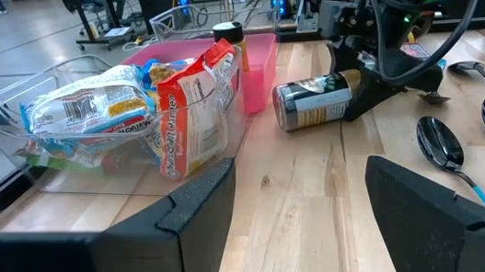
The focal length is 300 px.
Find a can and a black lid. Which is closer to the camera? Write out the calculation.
Can: pixel (311, 99), depth ~ 36.8 cm
Black lid: pixel (227, 30), depth ~ 44.4 cm
Depths: 36.8 < 44.4
Closer to the camera: can
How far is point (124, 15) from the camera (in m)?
4.470
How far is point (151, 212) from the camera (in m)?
0.066
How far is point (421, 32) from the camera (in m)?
0.573
